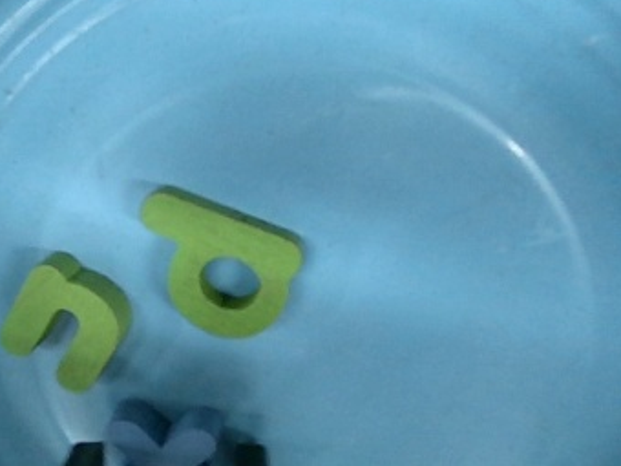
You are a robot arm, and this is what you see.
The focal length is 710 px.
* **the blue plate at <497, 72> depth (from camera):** 5.3 in
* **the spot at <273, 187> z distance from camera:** 5.6 in
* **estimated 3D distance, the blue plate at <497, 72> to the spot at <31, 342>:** 4.2 in
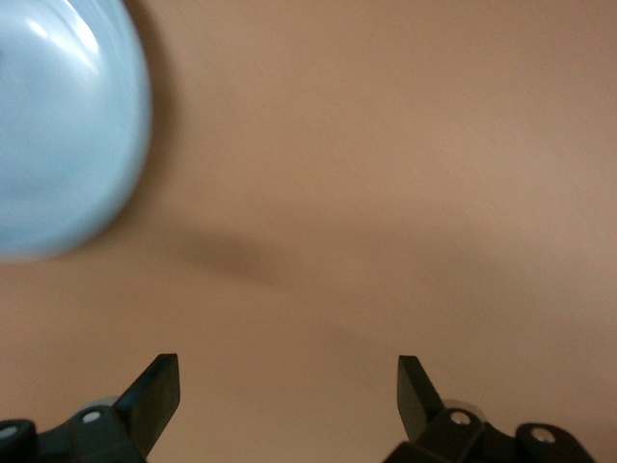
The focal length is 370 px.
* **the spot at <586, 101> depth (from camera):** 9.1 in
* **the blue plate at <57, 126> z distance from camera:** 9.1 in
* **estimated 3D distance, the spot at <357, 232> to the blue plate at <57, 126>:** 7.9 in
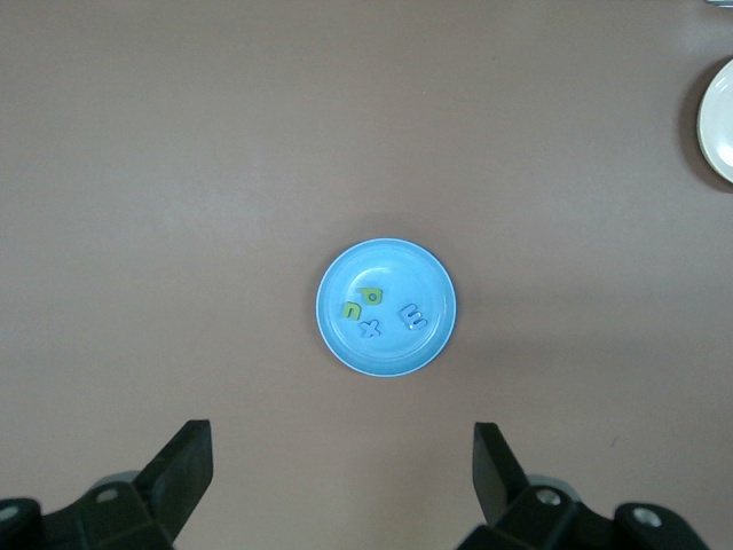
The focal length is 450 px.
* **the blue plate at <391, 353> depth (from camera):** 25.8 in
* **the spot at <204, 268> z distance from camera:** 25.7 in
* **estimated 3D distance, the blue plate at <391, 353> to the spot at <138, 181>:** 17.5 in
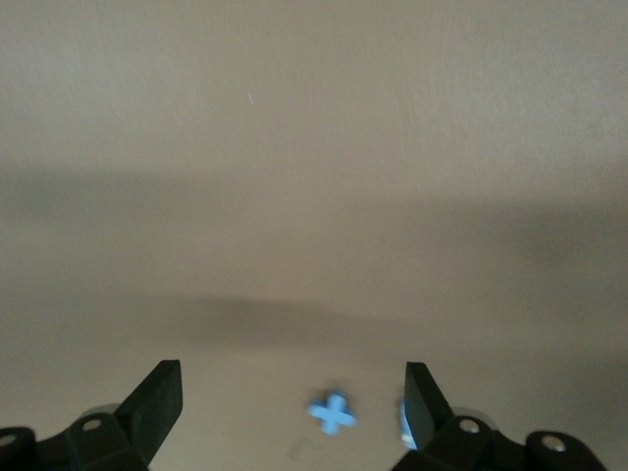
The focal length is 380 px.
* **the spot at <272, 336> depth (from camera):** 9.6 in
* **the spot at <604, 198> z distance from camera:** 8.7 in
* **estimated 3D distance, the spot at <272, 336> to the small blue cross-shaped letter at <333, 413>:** 2.6 in
